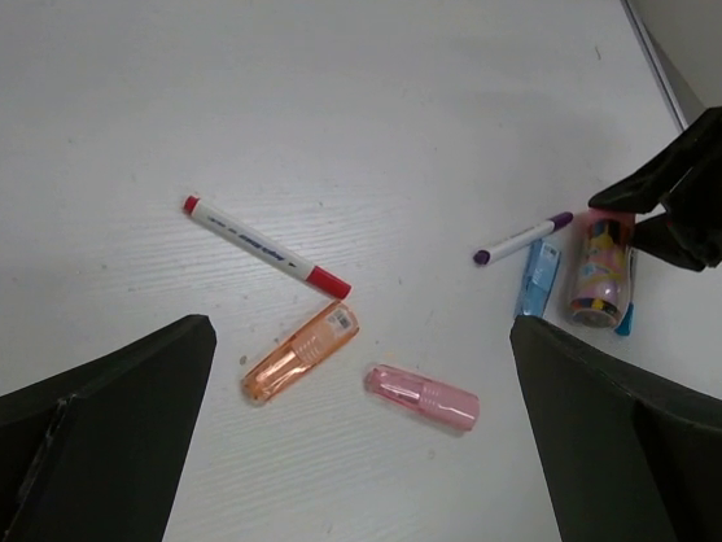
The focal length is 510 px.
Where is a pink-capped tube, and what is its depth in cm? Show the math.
Pixel: (442, 402)
Endpoints: (366, 374), (477, 416)
Size in pixels = sqrt((477 - 366)**2 + (416 - 374)**2) = 119 px
Physical size ~ 8.6 cm
Depth = focal length * physical size / size in pixels = 510 * 8.6 / 119 = 36.9 cm
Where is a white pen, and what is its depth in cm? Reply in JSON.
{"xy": [551, 224], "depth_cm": 46.3}
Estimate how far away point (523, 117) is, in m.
0.500
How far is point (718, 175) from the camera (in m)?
0.371
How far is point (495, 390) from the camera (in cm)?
38.8
